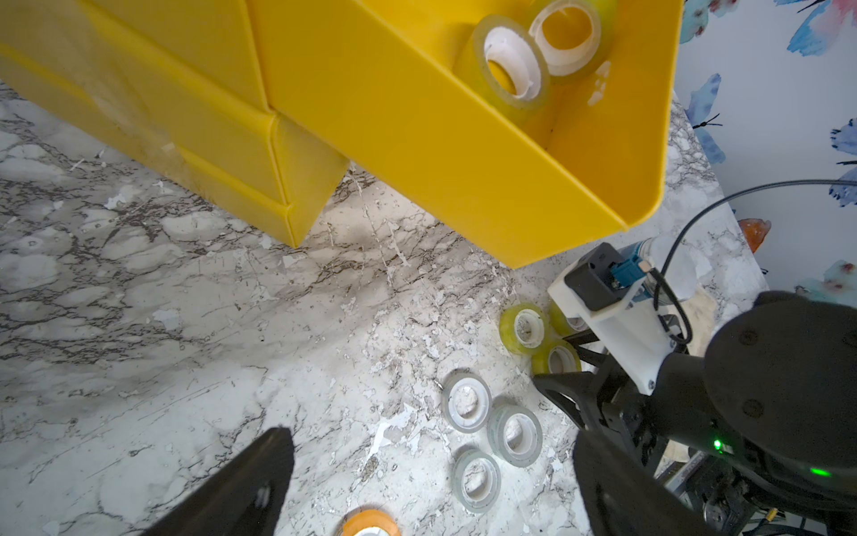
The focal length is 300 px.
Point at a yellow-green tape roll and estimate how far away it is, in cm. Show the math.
Position in the image: (501, 43)
Opposite edges: (471, 35), (546, 100)
Size in the image = sqrt((546 - 471)**2 + (100 - 35)**2) = 99 px
Real size ~ 4.6 cm
Distance = focal length * real size / size in the image = 300 * 4.6 / 99 = 13.9 cm
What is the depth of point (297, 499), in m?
0.216
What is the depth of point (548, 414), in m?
0.299
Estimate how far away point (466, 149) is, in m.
0.091
